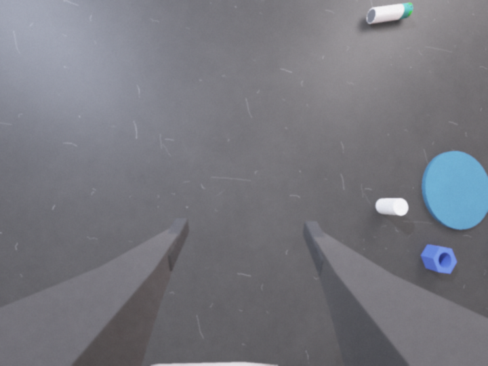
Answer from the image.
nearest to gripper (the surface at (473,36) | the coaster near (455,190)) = coaster near (455,190)
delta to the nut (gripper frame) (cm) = right: 21.6, down: 11.4 and forward: 11.5
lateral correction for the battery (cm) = right: 15.8
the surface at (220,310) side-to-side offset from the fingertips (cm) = left: 2.4
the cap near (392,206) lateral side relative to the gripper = right
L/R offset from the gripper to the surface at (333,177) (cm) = right: 9.2
